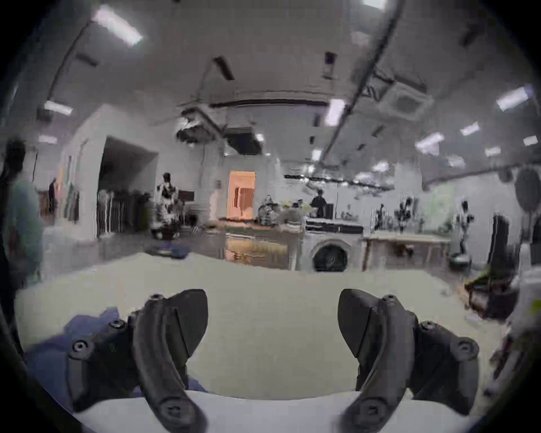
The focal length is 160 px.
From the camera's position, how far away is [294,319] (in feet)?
1.55

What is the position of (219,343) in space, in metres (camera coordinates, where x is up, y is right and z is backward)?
(-0.332, -0.133, -0.323)

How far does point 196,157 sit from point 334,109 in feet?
17.20

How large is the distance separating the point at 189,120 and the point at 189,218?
3.46m

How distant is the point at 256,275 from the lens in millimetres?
824

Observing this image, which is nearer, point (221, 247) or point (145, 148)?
point (221, 247)

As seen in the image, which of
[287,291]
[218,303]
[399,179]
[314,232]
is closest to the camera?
[218,303]

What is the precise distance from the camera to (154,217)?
3.99m

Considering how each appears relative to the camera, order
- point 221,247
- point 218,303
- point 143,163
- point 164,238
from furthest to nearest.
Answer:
point 143,163 → point 164,238 → point 221,247 → point 218,303

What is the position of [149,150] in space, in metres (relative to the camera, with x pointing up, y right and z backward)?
(1.922, -3.464, -3.494)

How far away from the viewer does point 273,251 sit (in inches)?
67.11

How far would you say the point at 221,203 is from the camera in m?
6.51

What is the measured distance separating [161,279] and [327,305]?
0.71 meters

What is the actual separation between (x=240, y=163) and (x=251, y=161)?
483 millimetres

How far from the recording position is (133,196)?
133.21 inches

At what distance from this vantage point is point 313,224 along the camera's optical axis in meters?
1.42

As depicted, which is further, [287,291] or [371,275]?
[371,275]

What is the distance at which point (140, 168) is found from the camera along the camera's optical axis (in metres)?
3.88

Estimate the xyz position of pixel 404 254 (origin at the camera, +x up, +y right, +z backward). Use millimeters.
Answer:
(-962, 3486, -3152)

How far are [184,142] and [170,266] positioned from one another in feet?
19.23

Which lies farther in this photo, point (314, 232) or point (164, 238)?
point (164, 238)

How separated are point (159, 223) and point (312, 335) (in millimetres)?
3872

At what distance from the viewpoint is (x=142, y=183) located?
12.756 feet
